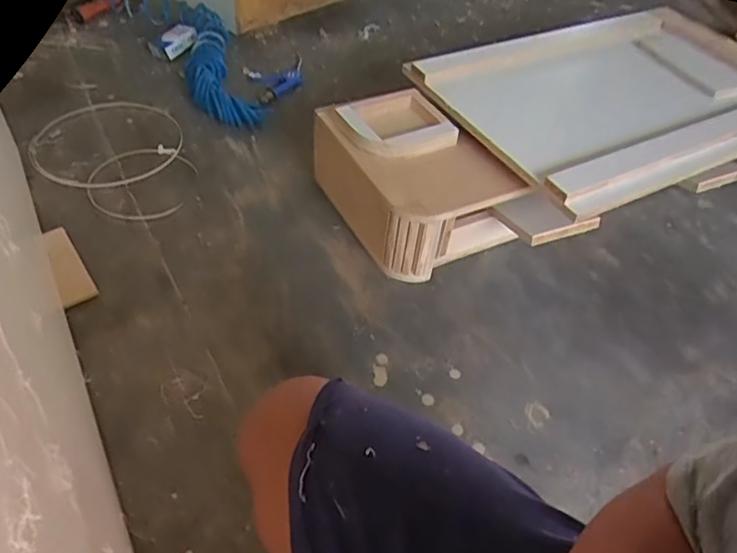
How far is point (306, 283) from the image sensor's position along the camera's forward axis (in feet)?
3.386

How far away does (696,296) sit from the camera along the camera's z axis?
43.58 inches

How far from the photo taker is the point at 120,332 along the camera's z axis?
0.939 m

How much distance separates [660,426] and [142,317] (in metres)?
0.829

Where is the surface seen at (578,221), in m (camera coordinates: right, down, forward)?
(0.343, -0.089, 0.957)

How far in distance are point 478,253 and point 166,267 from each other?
0.565m

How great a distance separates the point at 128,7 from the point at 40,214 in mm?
839

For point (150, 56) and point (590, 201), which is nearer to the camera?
point (590, 201)

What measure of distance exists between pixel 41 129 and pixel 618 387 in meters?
1.327

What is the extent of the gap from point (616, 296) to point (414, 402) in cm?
41.4

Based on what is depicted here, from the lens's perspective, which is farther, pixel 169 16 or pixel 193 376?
pixel 169 16

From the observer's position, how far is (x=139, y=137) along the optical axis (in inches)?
52.18

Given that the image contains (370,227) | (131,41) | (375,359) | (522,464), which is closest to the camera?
(522,464)

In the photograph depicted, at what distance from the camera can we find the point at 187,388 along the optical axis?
2.871 feet

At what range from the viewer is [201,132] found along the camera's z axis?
4.412 ft

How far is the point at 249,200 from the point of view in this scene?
1180mm

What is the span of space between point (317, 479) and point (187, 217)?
78.1 centimetres

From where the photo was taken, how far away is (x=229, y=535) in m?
0.732

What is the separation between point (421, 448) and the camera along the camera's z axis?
46.2 centimetres

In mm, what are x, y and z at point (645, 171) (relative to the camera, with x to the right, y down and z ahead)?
(437, -165, 925)

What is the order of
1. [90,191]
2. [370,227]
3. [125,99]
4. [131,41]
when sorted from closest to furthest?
[370,227]
[90,191]
[125,99]
[131,41]

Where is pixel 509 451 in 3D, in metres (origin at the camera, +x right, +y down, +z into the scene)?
(0.204, 0.253, 0.846)

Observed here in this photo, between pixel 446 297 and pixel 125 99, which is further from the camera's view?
pixel 125 99
